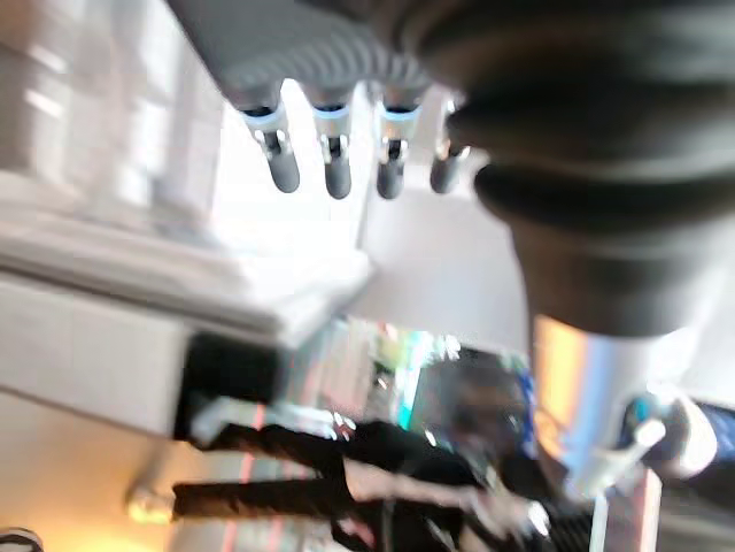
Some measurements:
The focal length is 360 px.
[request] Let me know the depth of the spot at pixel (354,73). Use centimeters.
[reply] about 7.7 centimeters
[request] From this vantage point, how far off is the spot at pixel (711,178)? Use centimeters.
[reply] about 5.1 centimeters
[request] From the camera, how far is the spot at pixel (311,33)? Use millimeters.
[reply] about 68 millimeters
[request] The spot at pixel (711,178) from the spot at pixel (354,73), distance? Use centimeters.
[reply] about 6.6 centimeters
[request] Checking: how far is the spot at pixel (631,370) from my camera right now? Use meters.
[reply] about 0.077 meters
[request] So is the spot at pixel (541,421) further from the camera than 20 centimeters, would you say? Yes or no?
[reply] no
